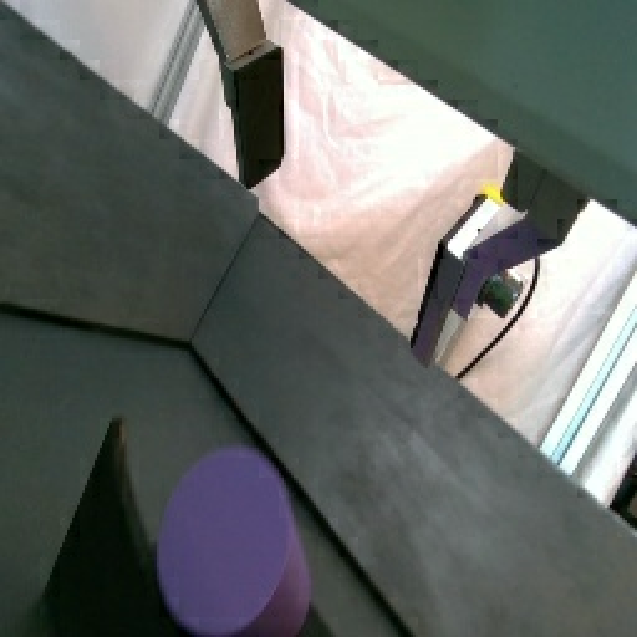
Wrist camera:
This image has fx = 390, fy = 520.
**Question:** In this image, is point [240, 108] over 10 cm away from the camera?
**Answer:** Yes

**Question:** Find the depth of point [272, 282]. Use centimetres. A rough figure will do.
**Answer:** 53 cm

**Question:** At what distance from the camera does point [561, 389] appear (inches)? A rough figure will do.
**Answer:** 19 in

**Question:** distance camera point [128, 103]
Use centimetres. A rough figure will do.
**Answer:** 44 cm

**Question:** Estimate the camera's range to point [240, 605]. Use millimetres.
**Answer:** 132 mm

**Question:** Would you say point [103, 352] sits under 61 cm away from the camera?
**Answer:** Yes

